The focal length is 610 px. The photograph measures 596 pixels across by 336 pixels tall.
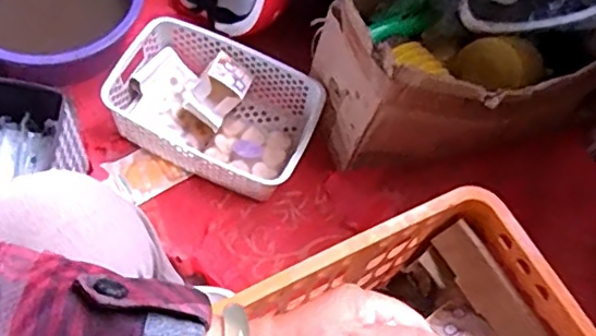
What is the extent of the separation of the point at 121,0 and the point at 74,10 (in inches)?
3.27

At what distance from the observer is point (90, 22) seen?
1059mm

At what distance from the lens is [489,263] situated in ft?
2.124

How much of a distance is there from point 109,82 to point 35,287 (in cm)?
62.4

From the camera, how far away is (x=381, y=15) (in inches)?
35.49

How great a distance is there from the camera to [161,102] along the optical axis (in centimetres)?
92.9

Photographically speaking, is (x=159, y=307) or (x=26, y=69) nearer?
(x=159, y=307)

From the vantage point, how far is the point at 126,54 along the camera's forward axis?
35.08 inches

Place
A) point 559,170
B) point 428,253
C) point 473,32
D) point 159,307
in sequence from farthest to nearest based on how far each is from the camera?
1. point 559,170
2. point 473,32
3. point 428,253
4. point 159,307

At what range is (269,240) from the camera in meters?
0.890

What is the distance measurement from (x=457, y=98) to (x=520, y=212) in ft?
1.168

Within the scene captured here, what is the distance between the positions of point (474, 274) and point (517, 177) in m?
0.391

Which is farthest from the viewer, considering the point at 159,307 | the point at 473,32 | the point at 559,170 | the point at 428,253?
the point at 559,170

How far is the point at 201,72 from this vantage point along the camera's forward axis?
0.970 metres

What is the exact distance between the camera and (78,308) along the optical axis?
294 millimetres

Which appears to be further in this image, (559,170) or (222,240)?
(559,170)

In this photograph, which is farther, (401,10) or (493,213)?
(401,10)

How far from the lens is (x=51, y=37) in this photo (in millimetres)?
1055

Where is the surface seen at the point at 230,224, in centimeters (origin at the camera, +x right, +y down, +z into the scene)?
(-10.1, 8.4, 89.0)

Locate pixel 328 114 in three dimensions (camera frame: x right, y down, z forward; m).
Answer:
(0.044, -0.080, 0.932)

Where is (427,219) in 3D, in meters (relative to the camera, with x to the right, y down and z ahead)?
(0.128, 0.053, 0.619)

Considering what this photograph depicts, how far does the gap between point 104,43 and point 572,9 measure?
637 millimetres

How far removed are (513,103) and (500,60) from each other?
0.311 feet
